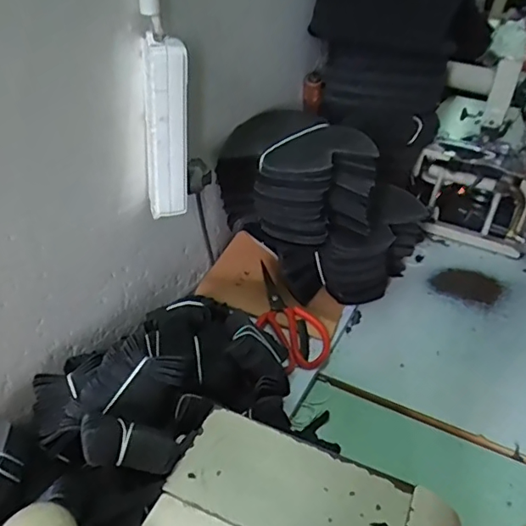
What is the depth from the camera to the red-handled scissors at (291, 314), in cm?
74.4
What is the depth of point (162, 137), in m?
0.511
